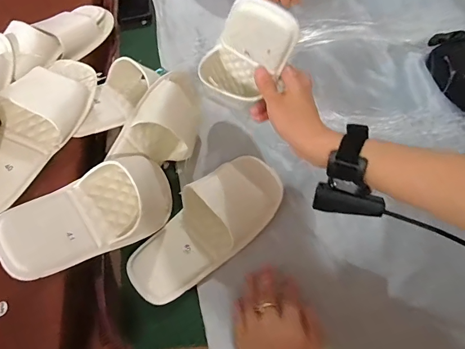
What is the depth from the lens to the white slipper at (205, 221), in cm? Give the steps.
Edges: (130, 283), (273, 169)
Actual size across the line of sight ≈ 22.5 cm
Size in the image = √((273 - 130)² + (283 - 169)²) = 183 px
Focal length ≈ 370 px
Distance from the camera = focal length × actual size / size in the image = 370 × 22.5 / 183 = 45.5 cm
